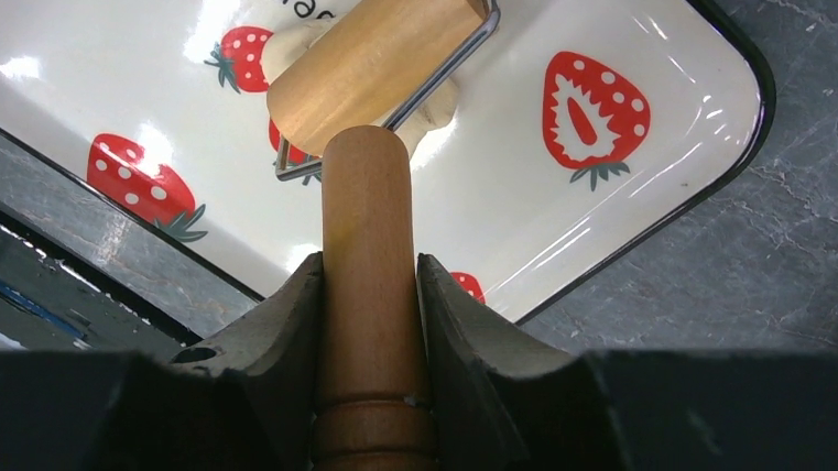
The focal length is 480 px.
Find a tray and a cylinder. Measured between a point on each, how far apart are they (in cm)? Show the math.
Tray: pixel (91, 41), depth ≈ 24.1 cm
Cylinder: pixel (377, 55), depth ≈ 17.3 cm
Offset across the image ≈ 14.9 cm
Depth offset = 24.1 - 17.3 = 6.8 cm
Total distance = sqrt(offset across the image^2 + depth offset^2) = sqrt(14.9^2 + 6.8^2) = 16.4 cm
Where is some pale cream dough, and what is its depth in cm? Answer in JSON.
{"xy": [293, 41], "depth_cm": 21.8}
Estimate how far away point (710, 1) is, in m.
0.19
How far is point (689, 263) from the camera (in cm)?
25.1
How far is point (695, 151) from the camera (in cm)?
21.4
